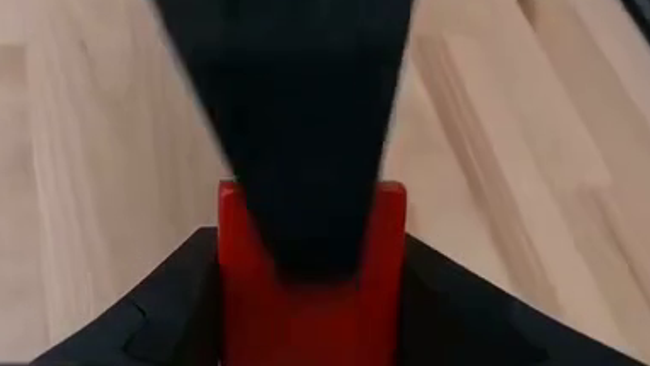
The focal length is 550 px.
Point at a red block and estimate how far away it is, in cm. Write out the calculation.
Position in the image: (308, 332)
Edge pixels: (223, 291), (397, 291)
Size in the image = 397 - 223 = 174 px
Physical size ≈ 2.7 cm
Distance from the camera = focal length · physical size / size in the image = 550 · 2.7 / 174 = 8.5 cm
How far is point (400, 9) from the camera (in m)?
0.064
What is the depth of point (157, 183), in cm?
21.2
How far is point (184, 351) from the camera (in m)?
0.066
